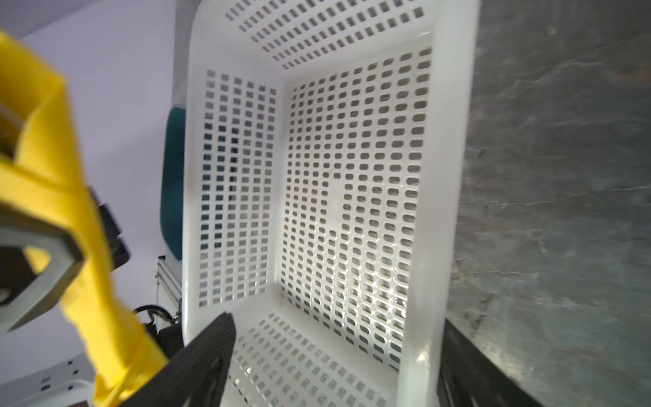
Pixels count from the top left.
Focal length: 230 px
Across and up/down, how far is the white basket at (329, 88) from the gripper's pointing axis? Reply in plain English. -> It's 0.003 m to the right and 0.073 m up in the gripper's frame.
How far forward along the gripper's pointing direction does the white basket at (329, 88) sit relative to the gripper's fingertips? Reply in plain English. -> Roughly 0.201 m ahead of the tips.
